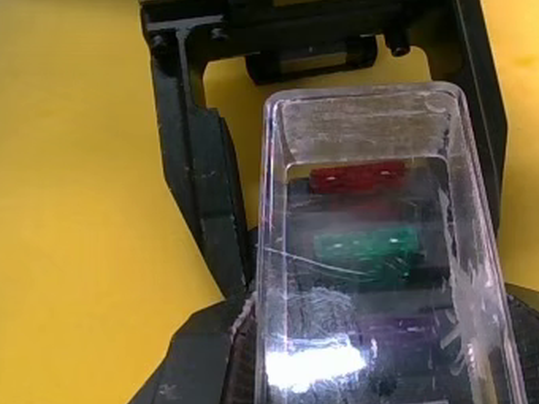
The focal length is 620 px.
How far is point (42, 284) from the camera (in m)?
0.145
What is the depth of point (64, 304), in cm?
14.2
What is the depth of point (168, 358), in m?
0.076
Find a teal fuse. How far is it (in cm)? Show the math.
Position in the image: (382, 255)
Edges: (320, 261), (419, 253)
Apparent span = sqrt((419 - 320)^2 + (261 - 253)^2) = 99 px
Real span ≈ 1.6 cm
Depth = focal length * real span / apparent span = 620 * 1.6 / 99 = 10.0 cm
